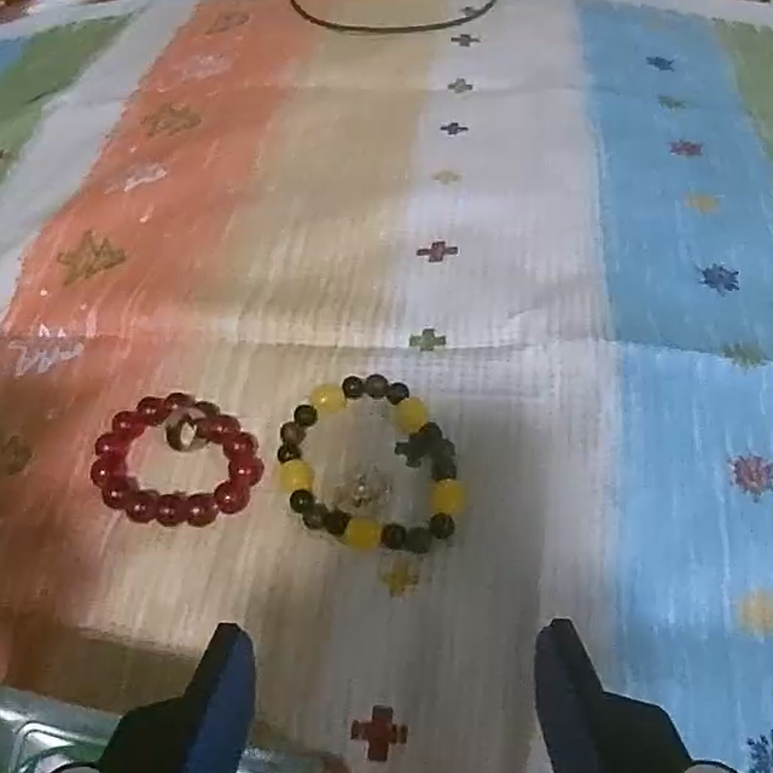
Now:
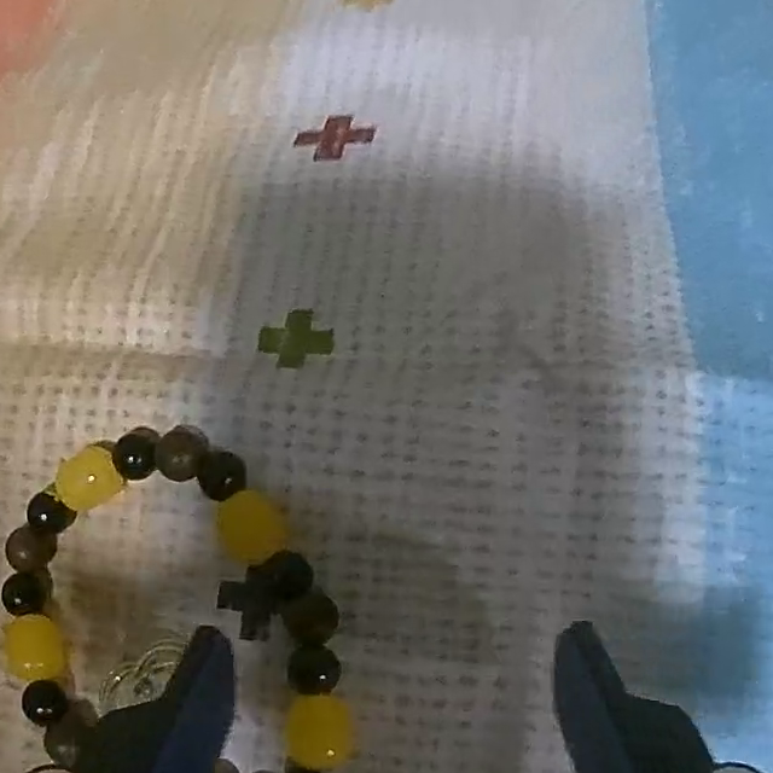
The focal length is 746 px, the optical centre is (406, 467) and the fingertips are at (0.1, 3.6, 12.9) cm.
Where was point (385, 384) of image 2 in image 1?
[472, 355]
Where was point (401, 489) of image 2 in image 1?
[481, 397]
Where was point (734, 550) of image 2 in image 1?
[636, 411]
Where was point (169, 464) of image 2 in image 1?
[370, 390]
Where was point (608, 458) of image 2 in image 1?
[573, 377]
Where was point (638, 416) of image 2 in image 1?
[586, 359]
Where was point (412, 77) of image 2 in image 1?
[474, 219]
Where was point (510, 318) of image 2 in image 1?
[527, 324]
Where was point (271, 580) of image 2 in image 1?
[420, 439]
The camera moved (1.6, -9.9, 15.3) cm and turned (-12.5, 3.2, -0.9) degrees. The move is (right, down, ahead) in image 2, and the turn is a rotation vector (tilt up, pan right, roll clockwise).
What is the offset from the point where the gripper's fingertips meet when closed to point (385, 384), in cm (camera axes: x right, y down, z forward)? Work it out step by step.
Match in image 1: (472, 355)
Lens distortion: small
Without the rotation = (472, 355) rotated by (12.5, -3.2, 0.9) degrees = (436, 182)
Disparity in y = 182 - 384 = -202 px
Pixels from centre = 182 - 467 = -285 px
Depth = (focal length · move down - pixels from centre · move ahead) / disparity = (746 · (-9.9) - (-285) · 15.3) / (-202) = (-7385.4 - (-4360.5)) / (-202) = -3024.9 / (-202) = 15.0 cm
Right of the camera = (x - centre x) · depth / focal length = (385 - 406) · 15.0 / 746 = -0.4 cm
Down from the camera = (y - centre y) · depth / focal length = (384 - 467) · 15.0 / 746 = -1.7 cm
Offset = (right, down, depth) - fingertips = (-0.4, -1.7, 15.0) - (0.1, 3.6, 12.9) = (-0.5, -5.3, 2.1) cm
Between the fingers? no
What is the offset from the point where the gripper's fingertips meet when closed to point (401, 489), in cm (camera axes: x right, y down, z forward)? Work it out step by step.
Match in image 1: (481, 397)
Lens distortion: small
Without the rotation = (481, 397) rotated by (12.5, -3.2, 0.9) degrees = (444, 228)
Disparity in y = 228 - 489 = -261 px
Pixels from centre = 228 - 467 = -239 px
Depth = (focal length · move down - pixels from centre · move ahead) / disparity = (746 · (-9.9) - (-239) · 15.3) / (-261) = (-7385.4 - (-3656.7)) / (-261) = -3728.7 / (-261) = 14.3 cm
Right of the camera = (x - centre x) · depth / focal length = (401 - 406) · 14.3 / 746 = -0.1 cm
Down from the camera = (y - centre y) · depth / focal length = (489 - 467) · 14.3 / 746 = 0.4 cm
Offset = (right, down, depth) - fingertips = (-0.1, 0.4, 14.3) - (0.1, 3.6, 12.9) = (-0.2, -3.2, 1.4) cm
Between the fingers? no
